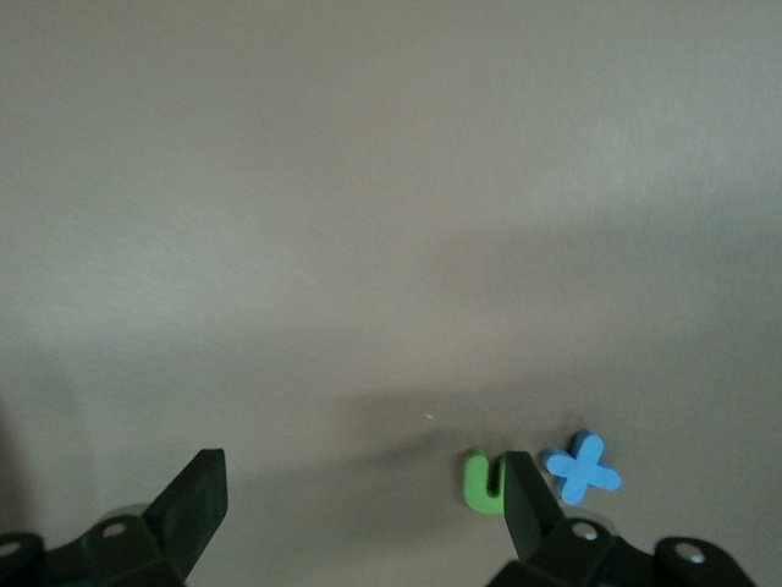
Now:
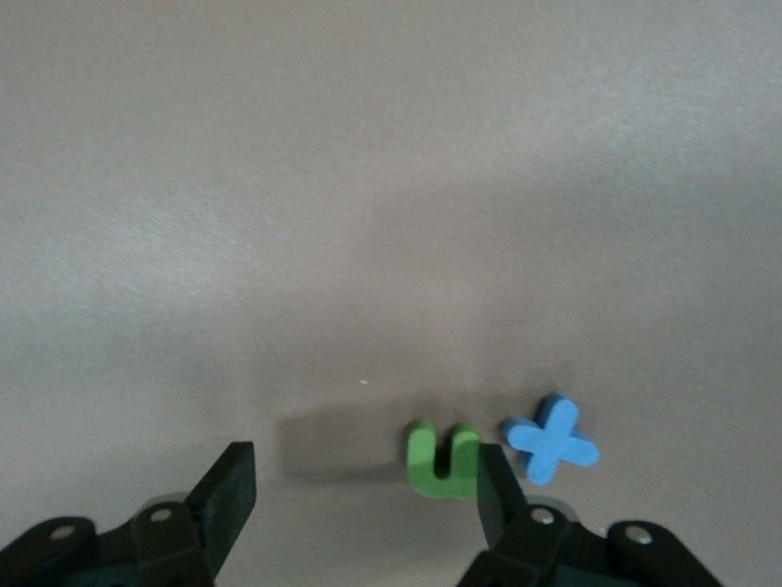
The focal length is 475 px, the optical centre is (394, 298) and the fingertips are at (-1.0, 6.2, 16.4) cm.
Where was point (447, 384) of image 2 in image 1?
[497, 420]
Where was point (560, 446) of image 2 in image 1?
[589, 473]
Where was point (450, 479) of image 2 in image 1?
[499, 498]
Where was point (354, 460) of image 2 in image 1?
[419, 480]
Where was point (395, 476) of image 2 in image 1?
[453, 494]
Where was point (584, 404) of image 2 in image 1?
[609, 439]
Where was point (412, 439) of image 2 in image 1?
[469, 464]
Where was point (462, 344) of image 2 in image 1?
[509, 387]
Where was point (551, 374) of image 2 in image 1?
[581, 414]
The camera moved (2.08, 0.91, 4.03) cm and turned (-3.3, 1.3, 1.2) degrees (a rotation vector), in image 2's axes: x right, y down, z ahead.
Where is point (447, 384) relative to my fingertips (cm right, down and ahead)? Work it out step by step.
In image 1: (497, 420)
Lens distortion: small
Corrected for the turn = (497, 420) rotated by (3.3, -1.3, -1.2) degrees = (487, 389)
Disparity in x = 487 - 447 = 40 px
Pixels from centre = 487 - 394 = 93 px
Depth = (focal length × move right - pixels from centre × move ahead) / disparity = (475 × 2.08 - 93 × 4.03) / 40 = (988 - 374.79) / 40 = 613.21 / 40 = 15.3 cm
Right of the camera = (x - centre x) × depth / focal length = (447 - 394) × 15.3 / 475 = 1.7 cm
Down from the camera = (y - centre y) × depth / focal length = (384 - 298) × 15.3 / 475 = 2.8 cm
Offset = (right, down, depth) - fingertips = (1.7, 2.8, 15.3) - (-1.0, 6.2, 16.4) = (2.7, -3.4, -1.1) cm
Between the fingers? no
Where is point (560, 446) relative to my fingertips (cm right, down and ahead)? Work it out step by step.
In image 1: (589, 473)
Lens distortion: small
Corrected for the turn = (589, 473) rotated by (3.3, -1.3, -1.2) degrees = (576, 437)
Disparity in x = 576 - 560 = 16 px
Pixels from centre = 576 - 394 = 182 px
Depth = (focal length × move right - pixels from centre × move ahead) / disparity = (475 × 2.08 - 182 × 4.03) / 16 = (988 - 733.46) / 16 = 254.54 / 16 = 15.9 cm
Right of the camera = (x - centre x) × depth / focal length = (560 - 394) × 15.9 / 475 = 5.6 cm
Down from the camera = (y - centre y) × depth / focal length = (446 - 298) × 15.9 / 475 = 5.0 cm
Offset = (right, down, depth) - fingertips = (5.6, 5.0, 15.9) - (-1.0, 6.2, 16.4) = (6.6, -1.2, -0.5) cm
Between the fingers? no
